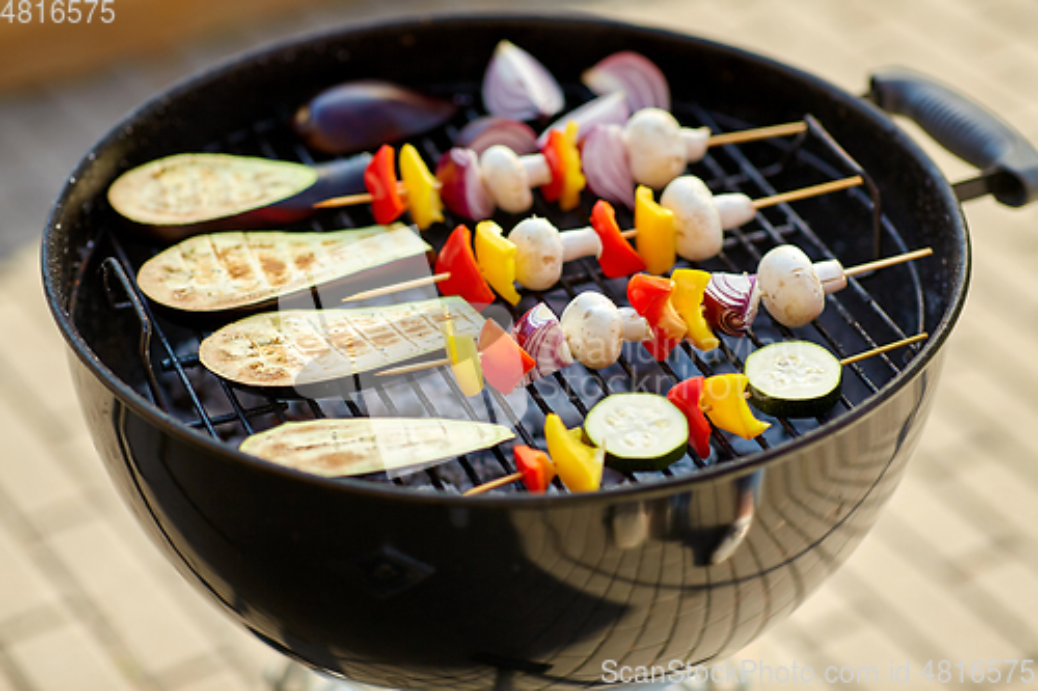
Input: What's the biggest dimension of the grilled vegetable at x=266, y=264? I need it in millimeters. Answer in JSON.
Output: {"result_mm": 135}
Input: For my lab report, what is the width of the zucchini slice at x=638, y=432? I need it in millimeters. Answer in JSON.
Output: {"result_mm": 44}
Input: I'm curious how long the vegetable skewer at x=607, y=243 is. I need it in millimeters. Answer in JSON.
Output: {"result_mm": 242}
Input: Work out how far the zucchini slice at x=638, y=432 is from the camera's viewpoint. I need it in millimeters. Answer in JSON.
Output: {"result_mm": 676}
